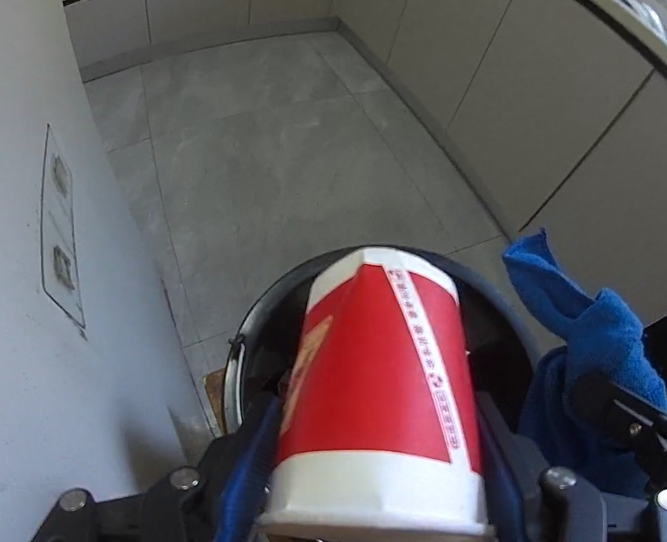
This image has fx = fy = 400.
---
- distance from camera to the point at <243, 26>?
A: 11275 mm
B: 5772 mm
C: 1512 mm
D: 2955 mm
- C
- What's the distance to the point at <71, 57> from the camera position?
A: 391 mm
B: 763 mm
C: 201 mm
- A
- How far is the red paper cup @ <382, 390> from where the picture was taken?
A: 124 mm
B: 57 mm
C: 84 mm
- C
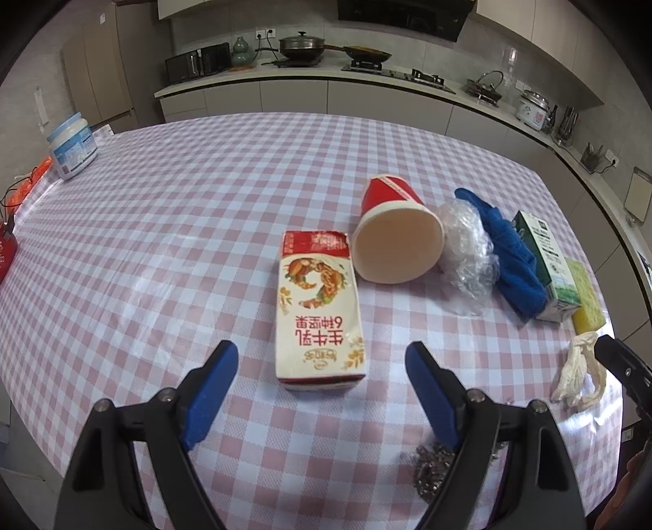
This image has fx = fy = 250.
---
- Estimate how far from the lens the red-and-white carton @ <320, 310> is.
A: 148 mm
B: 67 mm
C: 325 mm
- A
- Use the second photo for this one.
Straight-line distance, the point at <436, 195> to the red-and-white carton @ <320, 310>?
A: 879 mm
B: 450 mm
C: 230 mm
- C
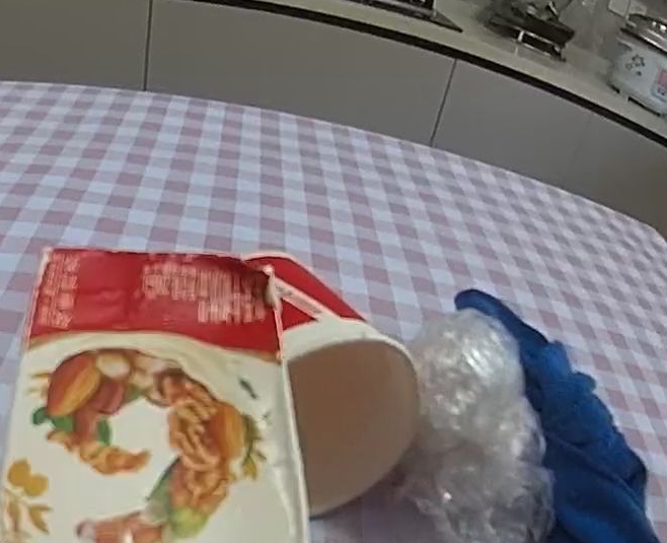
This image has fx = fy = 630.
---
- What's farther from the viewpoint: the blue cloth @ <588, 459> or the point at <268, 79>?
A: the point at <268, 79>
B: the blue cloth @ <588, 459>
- A
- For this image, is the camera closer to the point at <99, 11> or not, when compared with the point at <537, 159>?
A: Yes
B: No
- A
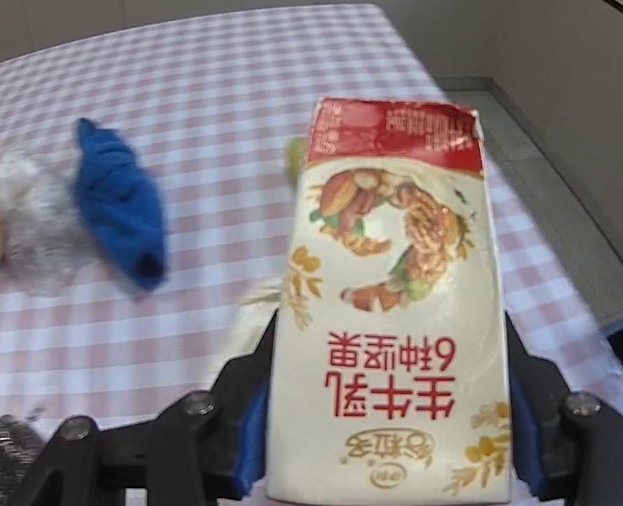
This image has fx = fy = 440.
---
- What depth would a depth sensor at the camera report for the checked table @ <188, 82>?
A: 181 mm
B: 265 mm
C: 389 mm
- C
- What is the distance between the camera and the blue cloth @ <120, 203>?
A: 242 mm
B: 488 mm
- A
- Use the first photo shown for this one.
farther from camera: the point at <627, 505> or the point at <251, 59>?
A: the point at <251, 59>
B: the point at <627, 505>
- A
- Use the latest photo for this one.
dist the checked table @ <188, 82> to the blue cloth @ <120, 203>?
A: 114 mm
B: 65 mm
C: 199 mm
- C
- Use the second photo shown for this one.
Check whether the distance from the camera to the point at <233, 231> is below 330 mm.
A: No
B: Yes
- B
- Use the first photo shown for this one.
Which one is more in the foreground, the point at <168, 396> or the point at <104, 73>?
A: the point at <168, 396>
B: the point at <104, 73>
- A
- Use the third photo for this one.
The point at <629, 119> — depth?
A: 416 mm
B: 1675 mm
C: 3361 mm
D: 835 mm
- B
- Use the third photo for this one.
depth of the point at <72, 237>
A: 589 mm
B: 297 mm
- B
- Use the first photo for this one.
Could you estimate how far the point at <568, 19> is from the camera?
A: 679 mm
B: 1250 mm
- A
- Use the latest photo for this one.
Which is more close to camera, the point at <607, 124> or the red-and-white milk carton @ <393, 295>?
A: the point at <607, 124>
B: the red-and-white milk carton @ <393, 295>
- B
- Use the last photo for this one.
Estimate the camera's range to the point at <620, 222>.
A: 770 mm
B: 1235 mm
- B
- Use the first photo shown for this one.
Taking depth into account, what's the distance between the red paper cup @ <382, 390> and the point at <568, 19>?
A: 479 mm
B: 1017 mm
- B
